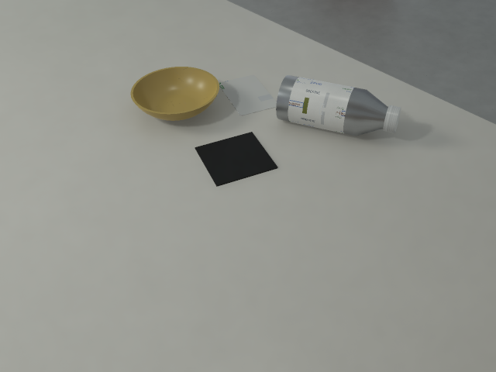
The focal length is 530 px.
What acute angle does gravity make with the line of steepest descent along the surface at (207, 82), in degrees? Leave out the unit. 34
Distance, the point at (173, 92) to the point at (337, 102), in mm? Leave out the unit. 228
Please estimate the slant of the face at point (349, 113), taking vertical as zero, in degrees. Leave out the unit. 28
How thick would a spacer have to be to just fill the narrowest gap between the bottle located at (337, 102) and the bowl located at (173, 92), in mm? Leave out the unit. 78
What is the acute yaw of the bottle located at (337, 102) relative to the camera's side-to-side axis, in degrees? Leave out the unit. 23
